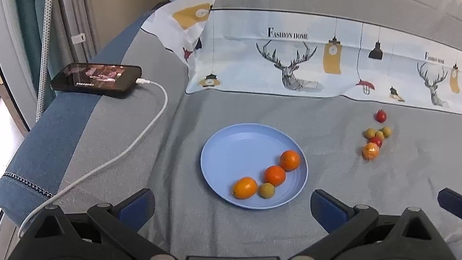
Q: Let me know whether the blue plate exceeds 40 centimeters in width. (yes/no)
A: No
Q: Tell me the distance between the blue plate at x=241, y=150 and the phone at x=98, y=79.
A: 29 centimeters
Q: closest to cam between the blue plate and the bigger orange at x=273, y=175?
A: The bigger orange
